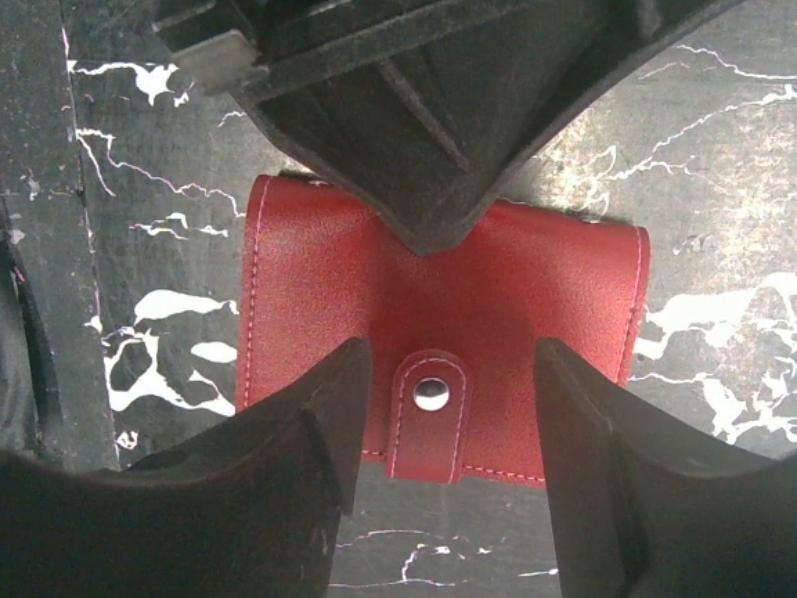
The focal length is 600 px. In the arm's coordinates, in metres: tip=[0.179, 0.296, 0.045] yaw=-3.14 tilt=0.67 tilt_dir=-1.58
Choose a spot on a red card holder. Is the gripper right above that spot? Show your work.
Red card holder: pixel (545, 273)
Where the gripper would land: (450, 337)
Gap right in the image ≈ 0.024 m
Gap up in the image ≈ 0.017 m
Image right, in the arm's axes = (cos(yaw), sin(yaw)) = (cos(-3.14), sin(-3.14)) = (-1.000, -0.002)
Image up, in the arm's axes = (-sin(yaw), cos(yaw)) = (0.002, -1.000)
Move = gap right × image right + gap up × image up = 0.024 × (-1.000, -0.002) + 0.017 × (0.002, -1.000) = (-0.024, -0.017) m
Goal = tip + move = (0.179, 0.296) + (-0.024, -0.017) = (0.155, 0.279) m
Length of the move = √((-0.024)² + (-0.017)²) = 0.029 m
Lined up (within 0.02 m)? 0.029 ≥ 0.02, so no
